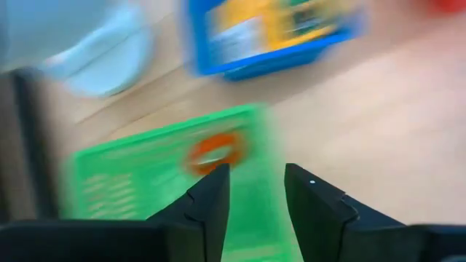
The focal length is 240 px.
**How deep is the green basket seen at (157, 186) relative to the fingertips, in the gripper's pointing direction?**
About 9.3 cm.

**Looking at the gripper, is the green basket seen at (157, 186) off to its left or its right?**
Pretty sure it's left.

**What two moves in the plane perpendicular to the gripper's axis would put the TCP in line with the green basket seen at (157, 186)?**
Go 8.3 cm to the left and 6.6 cm down.

